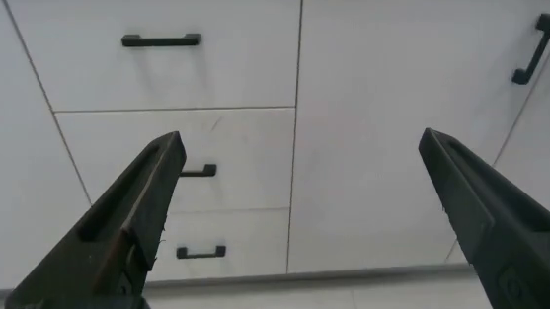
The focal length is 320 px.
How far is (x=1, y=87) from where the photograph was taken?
0.454 meters

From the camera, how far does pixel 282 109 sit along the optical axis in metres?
0.512

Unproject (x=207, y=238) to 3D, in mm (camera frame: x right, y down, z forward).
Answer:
(-138, 172, 660)

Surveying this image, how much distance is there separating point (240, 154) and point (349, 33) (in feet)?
0.845

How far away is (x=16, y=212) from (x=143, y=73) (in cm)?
37.5

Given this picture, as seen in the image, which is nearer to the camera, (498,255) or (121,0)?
(498,255)

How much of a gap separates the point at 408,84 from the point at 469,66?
10.0cm

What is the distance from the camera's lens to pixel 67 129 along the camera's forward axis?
498mm

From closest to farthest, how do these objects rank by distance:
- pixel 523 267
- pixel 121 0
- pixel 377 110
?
pixel 523 267 → pixel 121 0 → pixel 377 110

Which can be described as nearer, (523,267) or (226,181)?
(523,267)

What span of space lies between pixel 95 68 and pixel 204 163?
21.6 centimetres

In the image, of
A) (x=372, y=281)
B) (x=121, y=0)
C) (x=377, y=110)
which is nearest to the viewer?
(x=121, y=0)

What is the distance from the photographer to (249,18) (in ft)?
1.416

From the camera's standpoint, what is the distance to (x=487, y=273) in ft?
0.283

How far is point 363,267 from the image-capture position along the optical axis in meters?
0.762

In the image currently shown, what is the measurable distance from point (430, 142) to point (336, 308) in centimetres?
79.8

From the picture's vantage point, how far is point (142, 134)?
1.687 ft

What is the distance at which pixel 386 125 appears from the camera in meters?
0.547

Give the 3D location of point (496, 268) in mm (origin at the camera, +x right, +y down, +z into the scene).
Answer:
(58, 30, 83)

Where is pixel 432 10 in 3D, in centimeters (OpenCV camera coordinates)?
(22.3, -20.3, 44.7)

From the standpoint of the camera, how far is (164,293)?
2.689 feet

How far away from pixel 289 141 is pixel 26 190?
46.1 centimetres

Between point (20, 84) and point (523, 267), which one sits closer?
point (523, 267)
